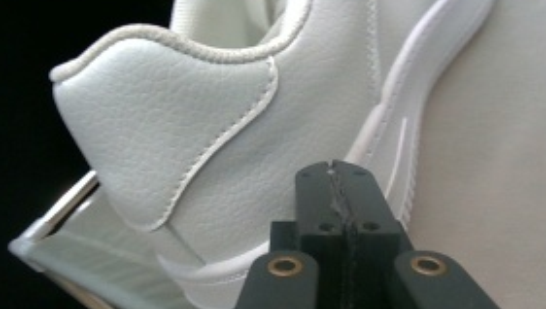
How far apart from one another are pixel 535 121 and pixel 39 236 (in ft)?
0.999

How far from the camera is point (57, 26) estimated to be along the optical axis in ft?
3.448

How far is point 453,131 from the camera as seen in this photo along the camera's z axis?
0.174 m

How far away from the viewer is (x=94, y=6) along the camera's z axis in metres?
1.111

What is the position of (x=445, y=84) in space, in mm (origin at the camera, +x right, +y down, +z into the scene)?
(82, -33, 197)

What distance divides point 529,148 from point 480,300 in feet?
0.357

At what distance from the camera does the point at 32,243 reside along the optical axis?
0.952 ft

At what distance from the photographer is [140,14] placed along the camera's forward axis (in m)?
1.197

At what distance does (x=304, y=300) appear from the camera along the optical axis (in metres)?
0.064

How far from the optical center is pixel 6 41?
98.1 cm

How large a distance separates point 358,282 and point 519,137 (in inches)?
4.38

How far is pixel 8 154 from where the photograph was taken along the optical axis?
99.1cm

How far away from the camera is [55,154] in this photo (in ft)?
3.442

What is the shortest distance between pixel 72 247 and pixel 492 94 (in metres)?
0.250

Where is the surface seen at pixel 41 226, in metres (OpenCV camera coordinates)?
(-0.163, 0.051, 0.303)

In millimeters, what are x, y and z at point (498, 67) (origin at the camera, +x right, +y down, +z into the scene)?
(102, -39, 186)
